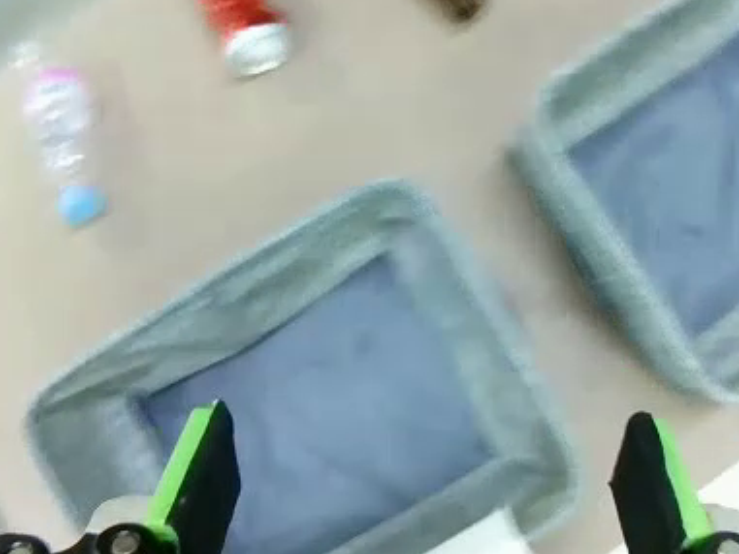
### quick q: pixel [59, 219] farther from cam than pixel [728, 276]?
Yes.

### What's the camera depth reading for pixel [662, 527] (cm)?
10.7 cm.

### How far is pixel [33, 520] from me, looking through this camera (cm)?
50.6 cm.

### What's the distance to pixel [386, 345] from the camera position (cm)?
47.1 cm.

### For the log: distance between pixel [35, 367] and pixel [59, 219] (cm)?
12.1 cm.

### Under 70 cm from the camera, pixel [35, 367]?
Yes.

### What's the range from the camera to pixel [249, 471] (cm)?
47.2 cm.

